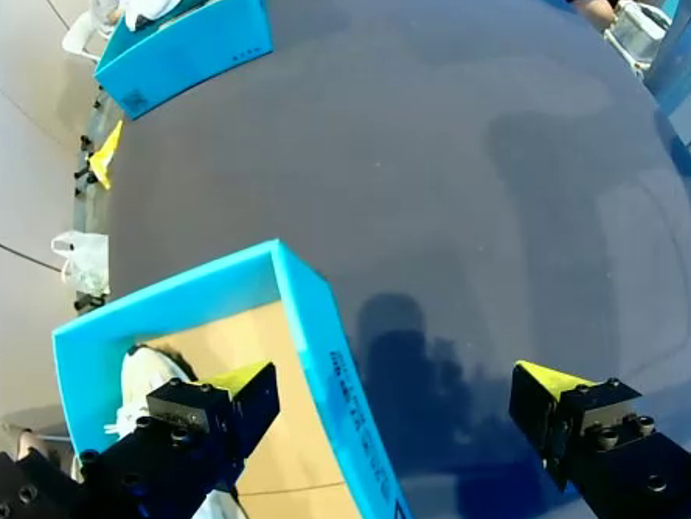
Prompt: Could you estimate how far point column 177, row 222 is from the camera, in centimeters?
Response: roughly 41 centimeters

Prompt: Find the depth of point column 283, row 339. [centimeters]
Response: roughly 34 centimeters

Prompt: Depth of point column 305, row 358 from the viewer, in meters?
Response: roughly 0.20 meters

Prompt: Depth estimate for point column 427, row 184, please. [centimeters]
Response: roughly 37 centimeters

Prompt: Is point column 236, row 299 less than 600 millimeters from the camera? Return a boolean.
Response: true

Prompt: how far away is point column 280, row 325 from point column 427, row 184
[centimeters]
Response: roughly 23 centimeters

